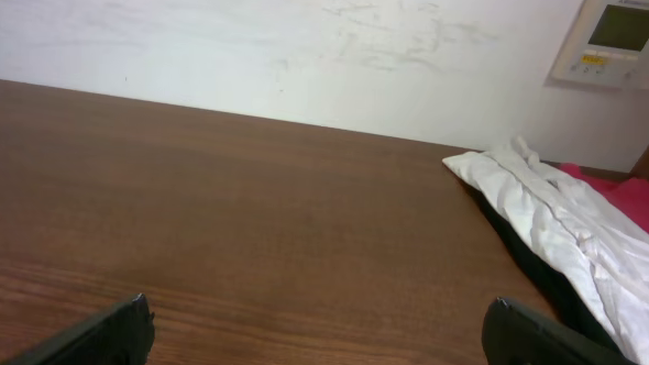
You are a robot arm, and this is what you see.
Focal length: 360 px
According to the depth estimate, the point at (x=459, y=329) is 301 millimetres from the camera.
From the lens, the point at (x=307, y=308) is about 297 millimetres away.
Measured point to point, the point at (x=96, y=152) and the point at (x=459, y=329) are 465 millimetres apart.
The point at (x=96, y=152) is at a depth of 452 millimetres.
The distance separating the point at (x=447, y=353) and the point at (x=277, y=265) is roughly 160 millimetres.
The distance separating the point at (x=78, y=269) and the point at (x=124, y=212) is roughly 82 millimetres.
